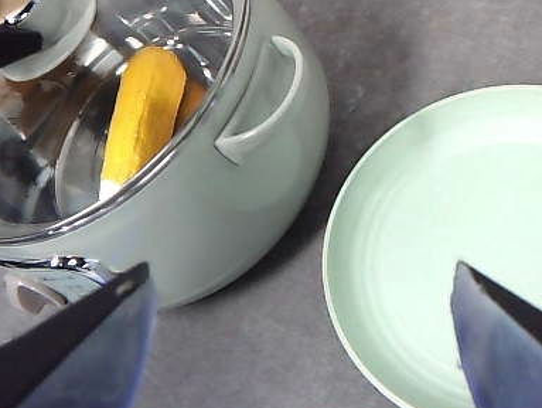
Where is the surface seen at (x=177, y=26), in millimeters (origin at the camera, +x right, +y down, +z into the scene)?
(-72, -137, 488)

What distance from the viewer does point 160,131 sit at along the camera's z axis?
43.6 cm

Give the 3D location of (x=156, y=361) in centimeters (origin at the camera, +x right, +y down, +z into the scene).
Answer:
(-7.7, 10.6, 44.5)

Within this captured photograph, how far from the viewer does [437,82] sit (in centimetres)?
43.4

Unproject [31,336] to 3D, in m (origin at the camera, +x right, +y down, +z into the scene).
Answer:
(-0.035, 0.019, 0.098)

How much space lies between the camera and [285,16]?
385 mm

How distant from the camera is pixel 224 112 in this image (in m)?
0.337

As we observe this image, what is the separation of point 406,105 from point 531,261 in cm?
14.3

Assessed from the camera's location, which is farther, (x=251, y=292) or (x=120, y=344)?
(x=251, y=292)

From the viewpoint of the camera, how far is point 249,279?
0.438m

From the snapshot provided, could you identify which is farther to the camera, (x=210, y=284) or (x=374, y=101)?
(x=374, y=101)

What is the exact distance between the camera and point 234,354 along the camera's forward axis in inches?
16.50

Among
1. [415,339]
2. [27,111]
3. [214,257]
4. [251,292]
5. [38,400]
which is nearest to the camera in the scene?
[38,400]

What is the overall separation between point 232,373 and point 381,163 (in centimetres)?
16.2

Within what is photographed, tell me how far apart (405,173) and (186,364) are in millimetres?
190

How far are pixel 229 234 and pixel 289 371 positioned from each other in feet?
0.305

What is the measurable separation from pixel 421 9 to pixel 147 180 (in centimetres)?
26.4

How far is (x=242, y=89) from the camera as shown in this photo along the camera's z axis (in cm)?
34.2

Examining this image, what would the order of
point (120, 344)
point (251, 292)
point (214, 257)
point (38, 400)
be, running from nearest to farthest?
point (38, 400)
point (120, 344)
point (214, 257)
point (251, 292)

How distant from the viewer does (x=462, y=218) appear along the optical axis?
378mm

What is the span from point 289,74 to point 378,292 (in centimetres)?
13.9

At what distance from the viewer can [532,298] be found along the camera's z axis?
34.1cm
